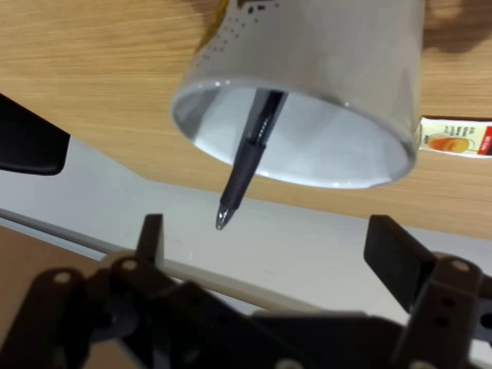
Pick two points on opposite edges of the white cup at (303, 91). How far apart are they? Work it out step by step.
Actual size: about 8.2 cm
Opposite edges: (179, 87), (418, 95)
Apparent size = sqrt((418 - 179)^2 + (95 - 87)^2) = 239 px
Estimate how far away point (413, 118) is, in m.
0.126
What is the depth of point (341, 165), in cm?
17.1
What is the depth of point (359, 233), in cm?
61.4
